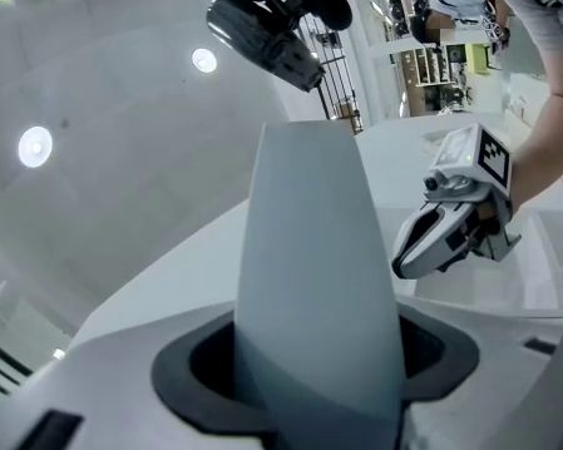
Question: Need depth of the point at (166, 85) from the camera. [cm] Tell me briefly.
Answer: Relative to the camera, the point at (166, 85) sits at a depth of 282.0 centimeters.

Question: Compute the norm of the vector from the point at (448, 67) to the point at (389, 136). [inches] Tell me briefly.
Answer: The 3D distance between the point at (448, 67) and the point at (389, 136) comes to 215.3 inches.

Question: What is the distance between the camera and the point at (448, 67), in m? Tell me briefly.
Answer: The point at (448, 67) has a depth from the camera of 3.058 meters.

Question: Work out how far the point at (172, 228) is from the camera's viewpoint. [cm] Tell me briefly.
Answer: From the lens, the point at (172, 228) is about 386.0 centimeters away.

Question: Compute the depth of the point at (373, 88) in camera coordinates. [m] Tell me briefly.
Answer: The depth of the point at (373, 88) is 2.740 meters.

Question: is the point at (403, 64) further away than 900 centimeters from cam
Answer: No

